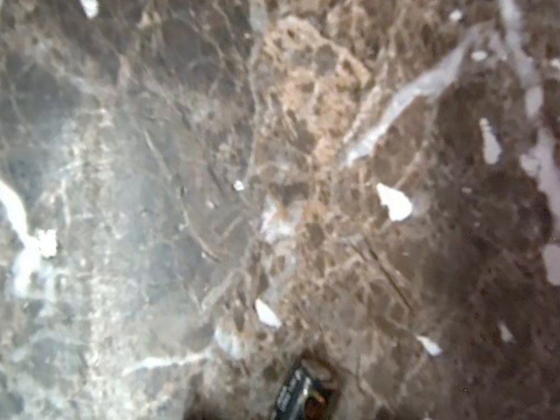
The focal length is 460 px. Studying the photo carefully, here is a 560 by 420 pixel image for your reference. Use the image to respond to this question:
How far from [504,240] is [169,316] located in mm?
73

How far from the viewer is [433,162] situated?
9.8 centimetres

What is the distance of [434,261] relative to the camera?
98 mm

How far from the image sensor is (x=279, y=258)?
9.9 cm

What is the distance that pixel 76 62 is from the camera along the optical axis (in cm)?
9.8

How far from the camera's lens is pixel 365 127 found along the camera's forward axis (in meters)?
0.10

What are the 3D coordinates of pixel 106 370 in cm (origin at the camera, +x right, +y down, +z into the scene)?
(-3.8, 3.2, 10.1)

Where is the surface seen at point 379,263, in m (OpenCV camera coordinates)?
(0.021, 0.010, 0.099)

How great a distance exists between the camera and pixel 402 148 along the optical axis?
0.320 feet

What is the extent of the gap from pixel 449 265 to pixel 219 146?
0.05m

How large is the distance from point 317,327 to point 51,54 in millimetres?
80

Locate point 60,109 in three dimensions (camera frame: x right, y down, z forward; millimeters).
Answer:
(-48, -21, 99)

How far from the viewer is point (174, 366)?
0.10 meters

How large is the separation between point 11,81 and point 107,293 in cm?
4.8

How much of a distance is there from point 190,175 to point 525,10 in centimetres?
7.8

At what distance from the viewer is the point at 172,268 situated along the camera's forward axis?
10.0 centimetres

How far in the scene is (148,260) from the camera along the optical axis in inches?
3.93

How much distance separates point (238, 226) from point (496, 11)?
6.9 centimetres
